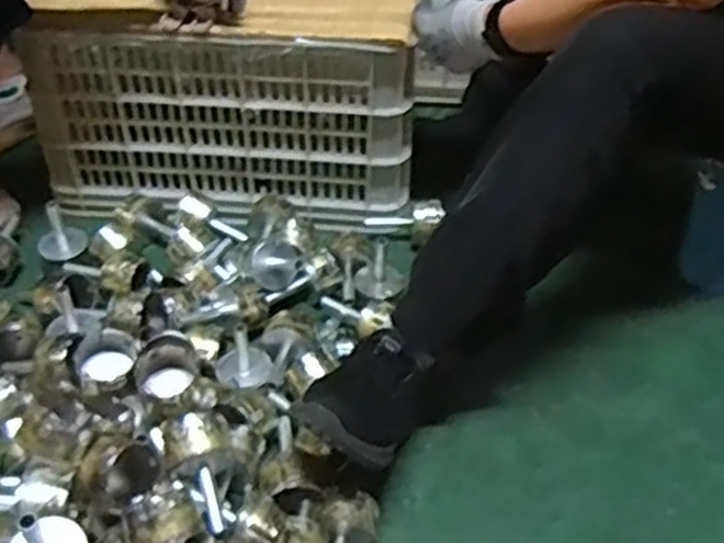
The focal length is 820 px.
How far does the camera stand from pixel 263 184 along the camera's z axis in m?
1.159

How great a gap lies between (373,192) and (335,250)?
12.9 centimetres

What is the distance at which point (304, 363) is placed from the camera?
0.907 m

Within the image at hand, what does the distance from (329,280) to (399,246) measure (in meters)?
0.157

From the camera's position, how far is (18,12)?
93.0cm

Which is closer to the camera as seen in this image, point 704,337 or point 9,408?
point 9,408

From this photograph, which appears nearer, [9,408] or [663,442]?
[9,408]

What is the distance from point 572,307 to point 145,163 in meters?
0.608

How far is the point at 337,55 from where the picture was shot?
100.6 centimetres

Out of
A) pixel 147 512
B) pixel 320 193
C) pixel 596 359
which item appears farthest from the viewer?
pixel 320 193

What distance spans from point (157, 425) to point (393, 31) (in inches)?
21.08

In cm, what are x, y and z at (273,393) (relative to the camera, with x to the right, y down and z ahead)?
(-9.5, 13.1, 88.2)

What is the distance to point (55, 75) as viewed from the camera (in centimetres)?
105.8

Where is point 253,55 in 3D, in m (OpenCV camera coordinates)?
(-0.134, -0.268, 1.018)

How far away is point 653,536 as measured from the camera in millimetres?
800

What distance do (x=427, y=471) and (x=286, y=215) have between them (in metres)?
0.413

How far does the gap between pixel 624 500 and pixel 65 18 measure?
2.797 feet

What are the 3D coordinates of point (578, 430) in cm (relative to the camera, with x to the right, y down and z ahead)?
(24.1, 17.7, 91.6)

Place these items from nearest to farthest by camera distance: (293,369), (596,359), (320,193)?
(293,369), (596,359), (320,193)

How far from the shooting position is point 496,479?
2.850ft

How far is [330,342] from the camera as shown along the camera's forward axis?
0.984 m

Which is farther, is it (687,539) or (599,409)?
(599,409)

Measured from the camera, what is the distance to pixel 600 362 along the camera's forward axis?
1.003 meters
